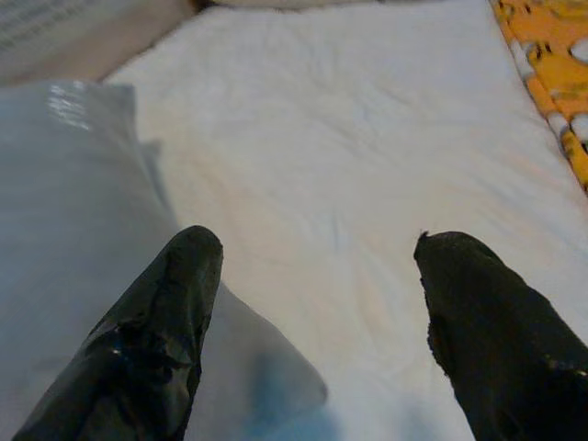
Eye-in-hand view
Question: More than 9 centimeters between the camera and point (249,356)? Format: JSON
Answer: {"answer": true}

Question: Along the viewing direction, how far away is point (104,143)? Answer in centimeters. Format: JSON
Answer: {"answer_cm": 27.7}

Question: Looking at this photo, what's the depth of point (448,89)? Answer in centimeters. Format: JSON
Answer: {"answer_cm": 56.7}

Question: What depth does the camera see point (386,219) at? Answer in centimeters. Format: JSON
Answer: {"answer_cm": 38.6}

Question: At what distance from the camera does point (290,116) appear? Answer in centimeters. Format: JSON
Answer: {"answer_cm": 55.1}

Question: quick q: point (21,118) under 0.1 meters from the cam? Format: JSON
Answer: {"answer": false}

